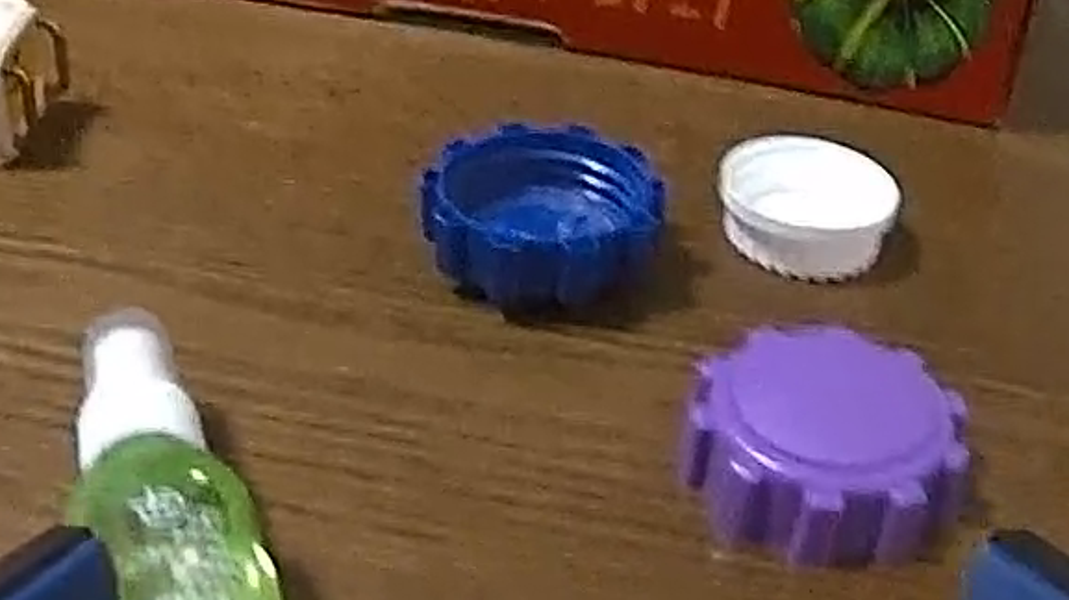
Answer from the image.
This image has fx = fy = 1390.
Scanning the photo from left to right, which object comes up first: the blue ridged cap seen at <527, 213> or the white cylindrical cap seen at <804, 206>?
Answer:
The blue ridged cap.
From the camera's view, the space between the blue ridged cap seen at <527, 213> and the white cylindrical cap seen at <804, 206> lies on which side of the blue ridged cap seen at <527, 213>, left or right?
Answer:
Right.
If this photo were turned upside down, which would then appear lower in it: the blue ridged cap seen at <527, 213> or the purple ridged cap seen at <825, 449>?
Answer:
The blue ridged cap.
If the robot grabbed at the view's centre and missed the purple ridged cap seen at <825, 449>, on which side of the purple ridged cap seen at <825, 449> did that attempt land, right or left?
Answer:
Left.
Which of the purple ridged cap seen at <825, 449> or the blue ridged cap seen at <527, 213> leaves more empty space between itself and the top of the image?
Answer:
The purple ridged cap.
